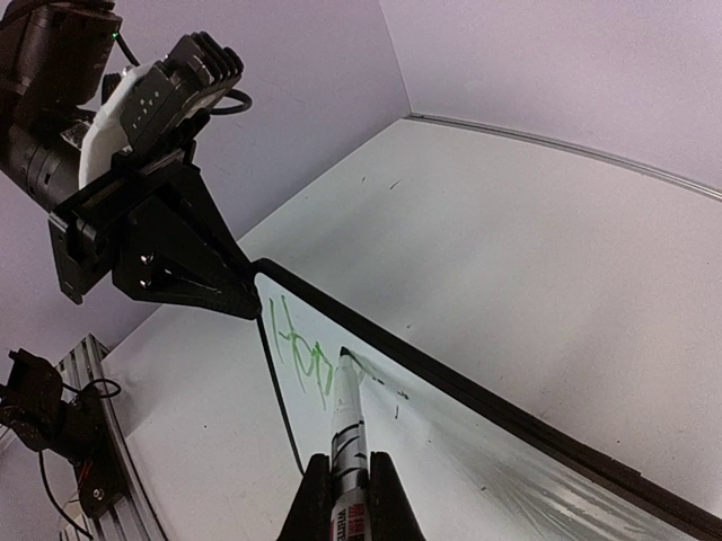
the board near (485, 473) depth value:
10.7cm
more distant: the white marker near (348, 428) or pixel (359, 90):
Pixel (359, 90)
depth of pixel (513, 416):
9.1cm
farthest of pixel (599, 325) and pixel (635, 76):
Pixel (635, 76)
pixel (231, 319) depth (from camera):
47.9cm
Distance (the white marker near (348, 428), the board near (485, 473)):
4.8cm
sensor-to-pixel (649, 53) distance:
34.3cm
